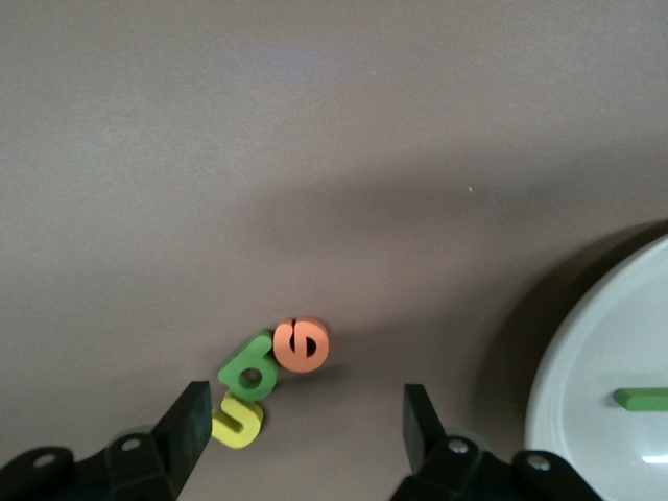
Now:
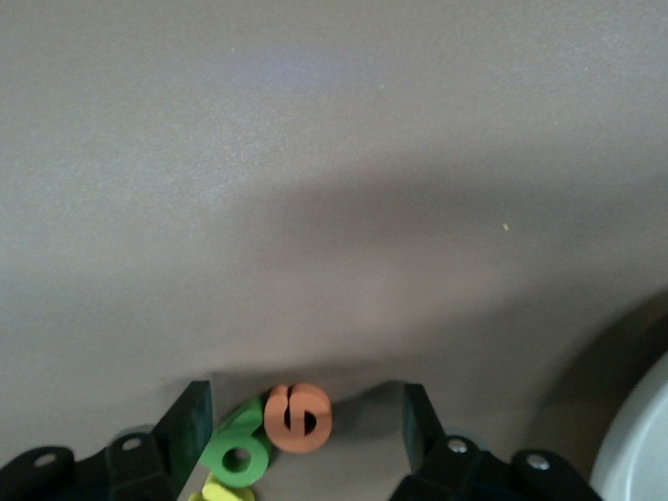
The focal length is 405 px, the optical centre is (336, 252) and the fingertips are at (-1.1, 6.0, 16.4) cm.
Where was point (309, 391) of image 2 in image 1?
[310, 322]
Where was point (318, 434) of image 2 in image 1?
[318, 356]
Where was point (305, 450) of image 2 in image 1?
[307, 369]
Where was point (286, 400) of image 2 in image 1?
[291, 328]
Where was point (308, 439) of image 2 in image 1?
[309, 360]
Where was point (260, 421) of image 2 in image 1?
[270, 345]
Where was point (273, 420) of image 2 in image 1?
[281, 344]
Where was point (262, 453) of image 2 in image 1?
[271, 372]
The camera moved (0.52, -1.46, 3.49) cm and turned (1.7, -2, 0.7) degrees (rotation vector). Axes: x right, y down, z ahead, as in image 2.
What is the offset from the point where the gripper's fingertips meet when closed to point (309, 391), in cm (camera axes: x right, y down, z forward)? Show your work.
In image 1: (310, 322)
Lens distortion: small
Without the rotation = (310, 322) rotated by (-1.7, 2, -0.7) degrees = (325, 335)
Shift in y = 335 - 391 = -56 px
Pixels from centre = 335 - 252 = 83 px
Depth = (focal length * move down - pixels from centre * move ahead) / shift = (405 * (-1.46) - 83 * 3.49) / (-56) = (-591.3 - 289.67) / (-56) = -880.97 / (-56) = 15.7 cm
Right of the camera = (x - centre x) * depth / focal length = (309 - 336) * 15.7 / 405 = -1.0 cm
Down from the camera = (y - centre y) * depth / focal length = (391 - 252) * 15.7 / 405 = 5.4 cm
Offset = (right, down, depth) - fingertips = (-1.0, 5.4, 15.7) - (-1.1, 6.0, 16.4) = (0.1, -0.6, -0.7) cm
Between the fingers? yes
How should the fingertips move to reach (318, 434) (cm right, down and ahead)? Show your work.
In image 1: (318, 356)
Lens distortion: small
Without the rotation = (318, 356) rotated by (-1.7, 2, -0.7) degrees = (333, 369)
Shift in y = 369 - 434 = -65 px
Pixels from centre = 369 - 252 = 117 px
Depth = (focal length * move down - pixels from centre * move ahead) / shift = (405 * (-1.46) - 117 * 3.49) / (-65) = (-591.3 - 408.33) / (-65) = -999.63 / (-65) = 15.4 cm
Right of the camera = (x - centre x) * depth / focal length = (318 - 336) * 15.4 / 405 = -0.7 cm
Down from the camera = (y - centre y) * depth / focal length = (434 - 252) * 15.4 / 405 = 6.9 cm
Offset = (right, down, depth) - fingertips = (-0.7, 6.9, 15.4) - (-1.1, 6.0, 16.4) = (0.4, 0.9, -1.0) cm
Between the fingers? yes
